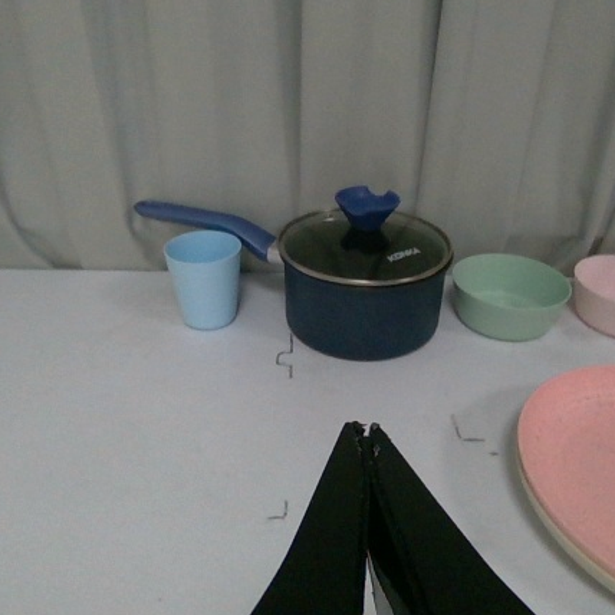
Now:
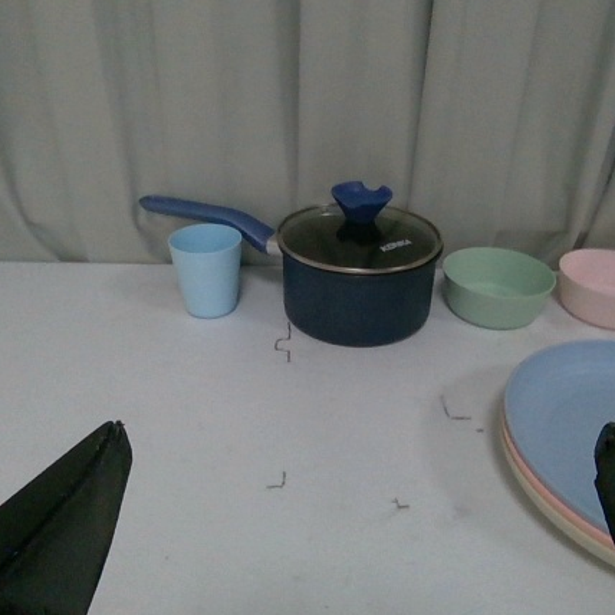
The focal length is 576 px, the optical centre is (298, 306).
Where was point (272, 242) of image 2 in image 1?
[273, 250]
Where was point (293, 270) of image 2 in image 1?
[296, 281]
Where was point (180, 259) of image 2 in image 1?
[176, 268]
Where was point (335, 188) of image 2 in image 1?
[339, 194]
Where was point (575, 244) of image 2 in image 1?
[590, 250]
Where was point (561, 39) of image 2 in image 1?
[578, 35]
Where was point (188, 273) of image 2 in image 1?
[185, 283]
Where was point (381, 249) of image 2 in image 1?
[388, 258]
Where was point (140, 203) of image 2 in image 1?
[134, 208]
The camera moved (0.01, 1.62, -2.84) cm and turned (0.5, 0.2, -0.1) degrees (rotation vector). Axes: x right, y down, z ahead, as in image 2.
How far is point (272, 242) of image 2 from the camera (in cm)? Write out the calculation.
Match in image 1: (273, 250)
Lens distortion: small
Without the rotation = (273, 250) rotated by (-0.5, -0.2, 0.1) degrees = (271, 255)
Shift in y = 255 − 242 = 13 px
Pixels from centre = 255 − 306 = -51 px
Depth = (focal length × move down − pixels from centre × move ahead) / shift = (576 × 1.62 − (-51) × (-2.84)) / 13 = (933.12 − 144.84) / 13 = 788.28 / 13 = 60.6 cm
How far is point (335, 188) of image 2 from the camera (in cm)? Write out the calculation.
Match in image 1: (339, 194)
Lens distortion: small
Without the rotation = (339, 194) rotated by (-0.5, -0.2, 0.1) degrees = (337, 199)
Shift in y = 199 − 188 = 11 px
Pixels from centre = 199 − 306 = -107 px
Depth = (focal length × move down − pixels from centre × move ahead) / shift = (576 × 1.62 − (-107) × (-2.84)) / 11 = (933.12 − 303.88) / 11 = 629.24 / 11 = 57.2 cm
